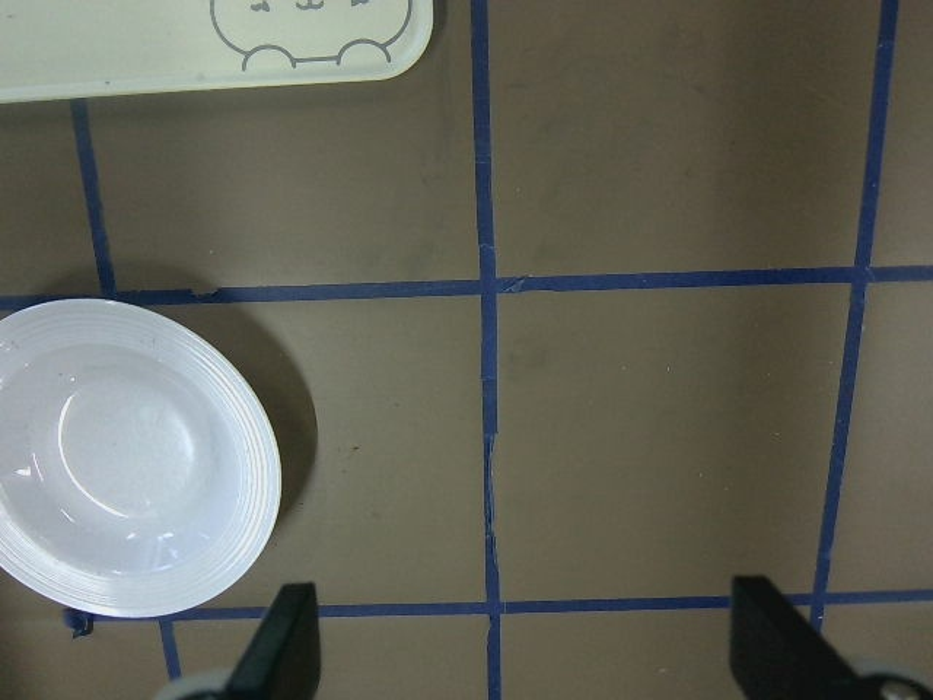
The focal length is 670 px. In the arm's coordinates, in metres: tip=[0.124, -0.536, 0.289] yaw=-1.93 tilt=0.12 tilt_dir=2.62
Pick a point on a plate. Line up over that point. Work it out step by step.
Plate: at (140, 477)
Going straight down, the gripper lands at: (497, 348)
Error right in the picture ≈ -0.246 m
Error up in the picture ≈ -0.088 m
Picture right, in the arm's axes = (cos(yaw), sin(yaw)) = (cos(-1.93), sin(-1.93)) = (-0.352, -0.936)
Picture up, in the arm's axes = (-sin(yaw), cos(yaw)) = (0.936, -0.352)
Move = error right × picture right + error up × picture up = -0.246 × (-0.352, -0.936) + (-0.088) × (0.936, -0.352) = (0.004, 0.261) m
Target = tip + move = (0.124, -0.536) + (0.004, 0.261) = (0.128, -0.275) m
Distance to move = √(0.004² + 0.261²) = 0.261 m
Already lined up (within 0.02 m)? 0.261 ≥ 0.02, so no
